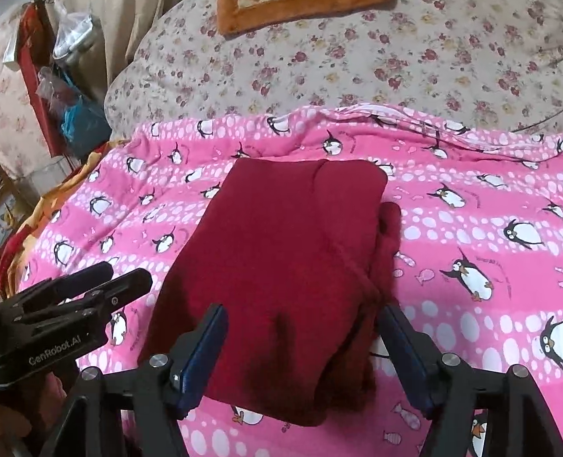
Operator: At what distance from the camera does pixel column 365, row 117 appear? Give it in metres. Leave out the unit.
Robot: 0.400
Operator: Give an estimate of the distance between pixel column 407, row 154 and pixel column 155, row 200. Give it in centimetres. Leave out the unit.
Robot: 49.7
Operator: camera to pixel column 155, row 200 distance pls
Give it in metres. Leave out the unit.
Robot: 0.509
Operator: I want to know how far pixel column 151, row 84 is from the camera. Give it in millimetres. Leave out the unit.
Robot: 627
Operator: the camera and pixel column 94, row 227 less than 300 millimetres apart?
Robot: nope
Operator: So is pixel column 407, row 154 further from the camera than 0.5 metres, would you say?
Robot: nope
